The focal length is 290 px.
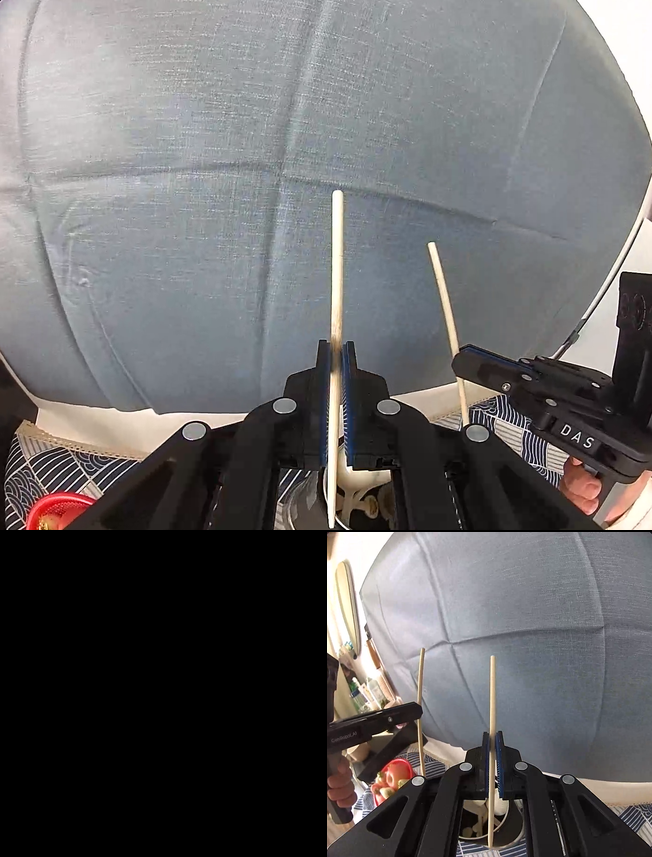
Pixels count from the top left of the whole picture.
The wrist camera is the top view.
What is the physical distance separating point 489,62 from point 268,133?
180 mm

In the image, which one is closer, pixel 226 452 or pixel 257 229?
pixel 226 452

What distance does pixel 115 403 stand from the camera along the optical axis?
266 mm

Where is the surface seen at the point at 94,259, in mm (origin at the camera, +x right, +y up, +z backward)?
(-174, 6, -166)

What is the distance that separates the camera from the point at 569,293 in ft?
1.336

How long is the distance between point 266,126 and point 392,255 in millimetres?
142

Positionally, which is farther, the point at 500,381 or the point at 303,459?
the point at 500,381

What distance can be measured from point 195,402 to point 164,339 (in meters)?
0.122

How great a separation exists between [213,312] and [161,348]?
7.5cm

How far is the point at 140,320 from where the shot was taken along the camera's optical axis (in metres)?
0.206

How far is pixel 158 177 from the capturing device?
152mm

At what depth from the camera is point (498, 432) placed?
37.7cm

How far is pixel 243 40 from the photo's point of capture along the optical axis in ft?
0.403

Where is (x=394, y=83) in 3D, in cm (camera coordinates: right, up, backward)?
(4.4, 11.9, -15.9)

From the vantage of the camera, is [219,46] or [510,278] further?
[510,278]

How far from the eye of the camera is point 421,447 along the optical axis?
5.9cm

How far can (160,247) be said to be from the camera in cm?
17.7

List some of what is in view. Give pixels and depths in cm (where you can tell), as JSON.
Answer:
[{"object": "chopstick", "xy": [336, 274]}, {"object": "cushion", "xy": [241, 161], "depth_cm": 16.2}]
